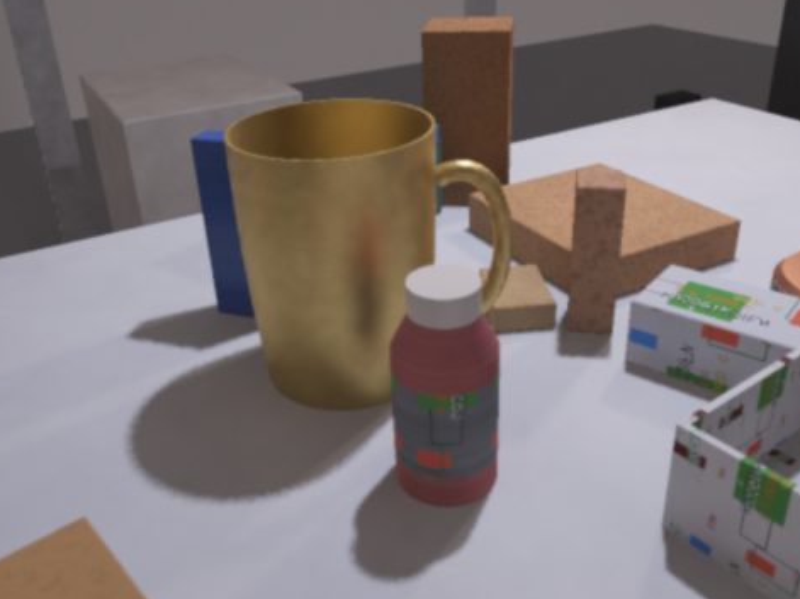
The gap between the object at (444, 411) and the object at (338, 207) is 3.2cm.
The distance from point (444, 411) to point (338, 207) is 9.8cm.
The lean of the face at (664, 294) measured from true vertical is 90 deg.
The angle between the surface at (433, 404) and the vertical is 0 deg.
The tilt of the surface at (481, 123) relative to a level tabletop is 90 deg.
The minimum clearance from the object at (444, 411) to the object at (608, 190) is 11.5cm.
